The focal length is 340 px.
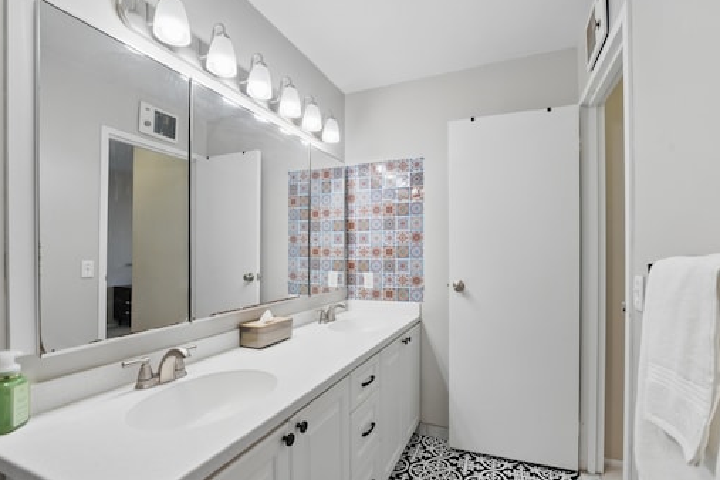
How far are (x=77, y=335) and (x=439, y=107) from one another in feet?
7.22

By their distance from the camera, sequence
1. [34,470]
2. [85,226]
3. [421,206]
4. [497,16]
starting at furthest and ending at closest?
[421,206]
[497,16]
[85,226]
[34,470]

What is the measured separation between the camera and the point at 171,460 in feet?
2.22

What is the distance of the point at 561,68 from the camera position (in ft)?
6.61

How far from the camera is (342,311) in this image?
2.35 m

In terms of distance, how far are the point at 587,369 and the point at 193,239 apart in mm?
2115

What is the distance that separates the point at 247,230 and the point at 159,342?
0.66 meters

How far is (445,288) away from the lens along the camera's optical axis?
2191 millimetres

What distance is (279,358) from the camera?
1.35 metres

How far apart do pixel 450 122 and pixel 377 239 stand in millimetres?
896

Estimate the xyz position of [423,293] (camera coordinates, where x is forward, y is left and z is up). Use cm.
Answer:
(225, -44, -37)

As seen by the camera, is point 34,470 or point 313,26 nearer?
point 34,470

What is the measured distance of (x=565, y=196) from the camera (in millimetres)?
1838

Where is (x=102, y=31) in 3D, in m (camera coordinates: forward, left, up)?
(1.15, 0.79, 0.64)

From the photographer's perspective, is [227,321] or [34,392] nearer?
[34,392]

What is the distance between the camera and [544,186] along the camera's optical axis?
6.18 ft

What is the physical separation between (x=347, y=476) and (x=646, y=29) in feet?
5.97

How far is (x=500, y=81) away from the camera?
2.15m

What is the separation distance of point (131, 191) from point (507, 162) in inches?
72.3

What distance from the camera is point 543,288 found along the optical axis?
1853mm

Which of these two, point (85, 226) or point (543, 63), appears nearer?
point (85, 226)

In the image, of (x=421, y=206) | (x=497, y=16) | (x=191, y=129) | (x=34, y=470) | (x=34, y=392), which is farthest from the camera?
(x=421, y=206)

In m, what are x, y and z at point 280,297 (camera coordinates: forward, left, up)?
(1.89, 0.43, -0.33)
